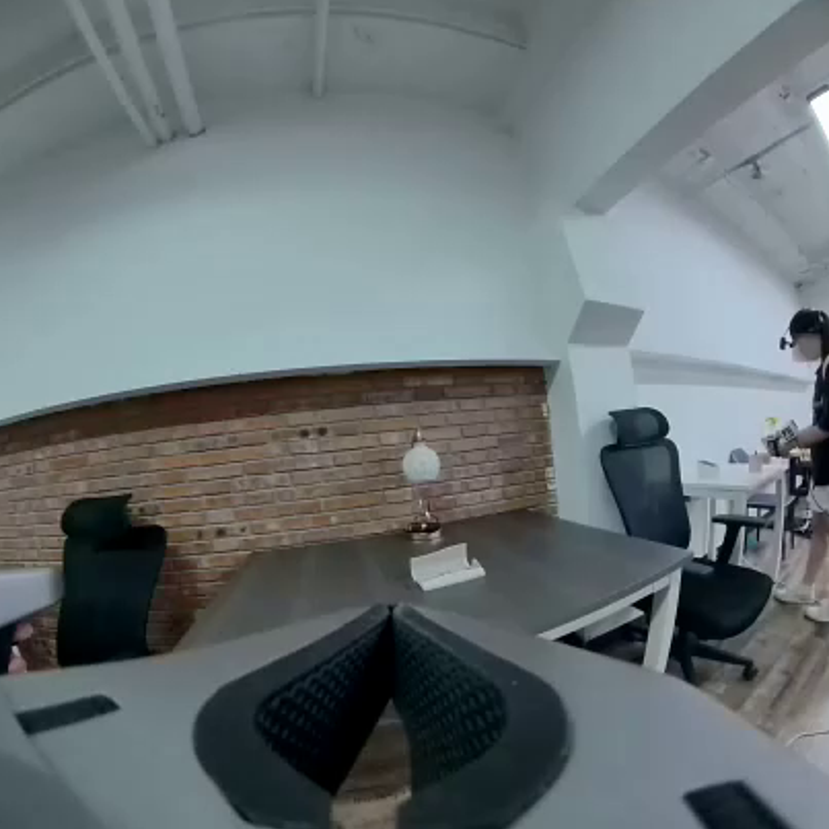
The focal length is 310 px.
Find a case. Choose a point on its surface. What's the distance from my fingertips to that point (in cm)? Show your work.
Where the fingertips would meet: pixel (379, 607), depth ≈ 10.7 cm
Case: pixel (447, 566), depth ≈ 79.6 cm
Ahead = object depth - fingertip depth = 79.6 - 10.7 = 68.9 cm
Right of the fingertips ≈ 13.6 cm
Down from the fingertips ≈ 22.8 cm
Straight-line distance = sqrt(ahead^2 + right^2 + down^2) = sqrt(68.9^2 + 13.6^2 + 22.8^2) = 73.8 cm
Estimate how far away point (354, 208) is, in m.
1.083
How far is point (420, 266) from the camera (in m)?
1.139
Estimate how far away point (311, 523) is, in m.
1.193
